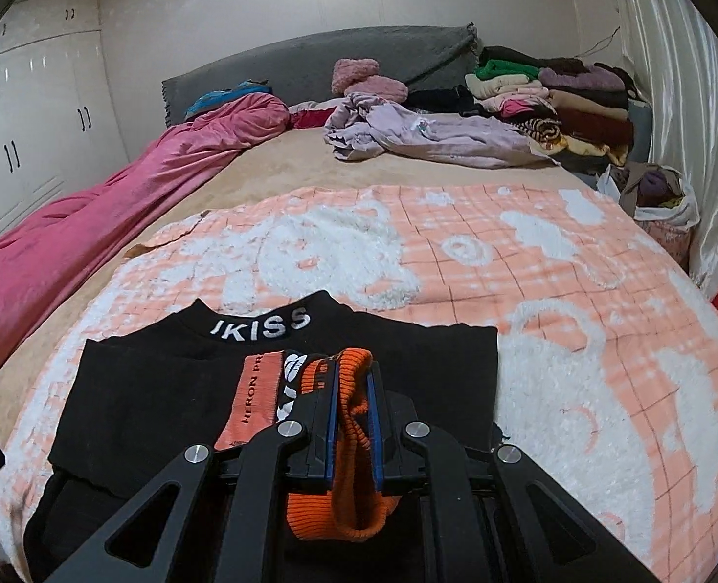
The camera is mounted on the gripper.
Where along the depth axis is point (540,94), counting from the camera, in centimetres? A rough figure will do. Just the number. 105
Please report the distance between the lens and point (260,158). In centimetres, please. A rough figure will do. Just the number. 93
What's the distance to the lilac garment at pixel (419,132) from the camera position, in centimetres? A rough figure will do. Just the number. 75
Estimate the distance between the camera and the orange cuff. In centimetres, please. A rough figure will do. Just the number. 10
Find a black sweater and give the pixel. (169,396)
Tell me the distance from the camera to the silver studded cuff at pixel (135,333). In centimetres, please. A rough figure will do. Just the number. no silver studded cuff in view
